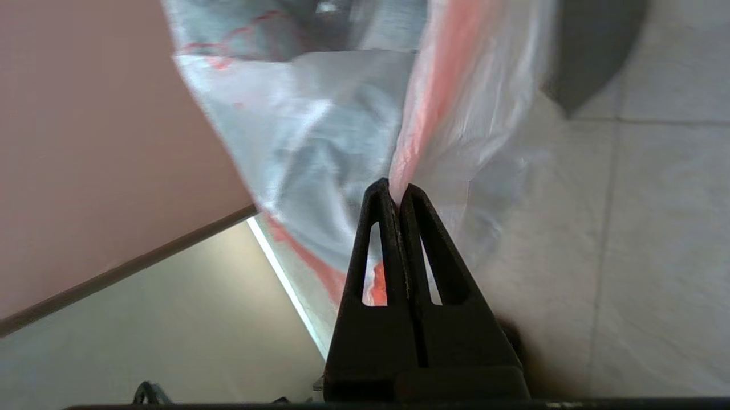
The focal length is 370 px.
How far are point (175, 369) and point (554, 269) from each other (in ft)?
3.214

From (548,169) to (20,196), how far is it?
0.713 m

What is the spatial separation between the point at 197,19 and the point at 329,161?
14.4cm

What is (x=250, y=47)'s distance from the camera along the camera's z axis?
25.6 cm

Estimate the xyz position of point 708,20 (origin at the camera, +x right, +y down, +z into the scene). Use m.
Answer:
(0.254, -0.137, 0.269)

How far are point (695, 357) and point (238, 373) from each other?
1.084 metres

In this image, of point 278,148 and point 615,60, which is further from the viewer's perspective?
point 615,60

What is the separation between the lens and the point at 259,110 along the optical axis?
9.51 inches

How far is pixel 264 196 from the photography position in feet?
0.826

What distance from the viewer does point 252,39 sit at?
0.255 meters

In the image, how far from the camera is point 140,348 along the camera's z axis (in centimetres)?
91.4

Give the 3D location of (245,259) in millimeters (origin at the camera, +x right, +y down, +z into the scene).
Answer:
(-349, 155, 1057)

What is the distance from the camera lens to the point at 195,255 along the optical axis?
3.154 ft

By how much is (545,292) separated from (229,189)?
1.914ft

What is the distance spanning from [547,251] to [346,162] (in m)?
0.328

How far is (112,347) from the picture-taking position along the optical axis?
882 mm

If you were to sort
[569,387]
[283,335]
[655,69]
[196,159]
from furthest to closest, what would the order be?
[283,335] > [196,159] > [569,387] > [655,69]

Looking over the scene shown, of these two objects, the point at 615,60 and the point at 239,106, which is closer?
the point at 239,106

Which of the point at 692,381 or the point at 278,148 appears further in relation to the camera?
the point at 692,381

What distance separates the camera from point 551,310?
1.546ft

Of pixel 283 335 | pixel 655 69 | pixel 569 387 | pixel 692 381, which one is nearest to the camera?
pixel 655 69

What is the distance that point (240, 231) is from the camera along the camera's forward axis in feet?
3.404

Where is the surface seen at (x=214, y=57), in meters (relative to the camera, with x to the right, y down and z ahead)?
(-0.110, -0.107, 0.263)
